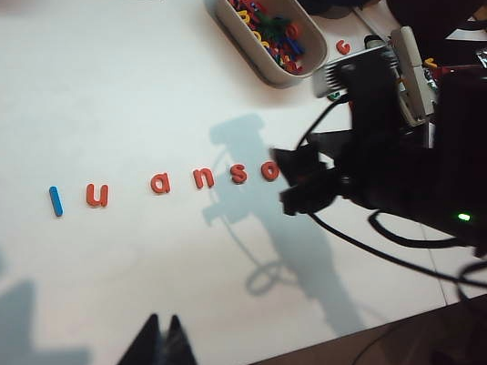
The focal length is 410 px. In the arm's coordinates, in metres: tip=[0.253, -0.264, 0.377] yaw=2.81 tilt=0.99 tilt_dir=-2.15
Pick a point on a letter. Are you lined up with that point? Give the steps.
Letter: pixel (103, 199)
Where the gripper would land if lowered straight down: (58, 351)
Gap right in the image: about 0.020 m
Gap up in the image: about 0.150 m
Image right, in the arm's axes = (cos(yaw), sin(yaw)) = (cos(2.81), sin(2.81)) = (-0.946, 0.326)
Image up, in the arm's axes = (-sin(yaw), cos(yaw)) = (-0.326, -0.946)
Move = gap right * image right + gap up * image up = 0.020 * (-0.946, 0.326) + 0.150 * (-0.326, -0.946) = (-0.068, -0.135) m
Target = tip + move = (0.253, -0.264) + (-0.068, -0.135) = (0.185, -0.399) m
Distance to move = sqrt((-0.068)^2 + (-0.135)^2) = 0.151 m
Lined up (within 0.02 m)? 0.151 >= 0.02, so no
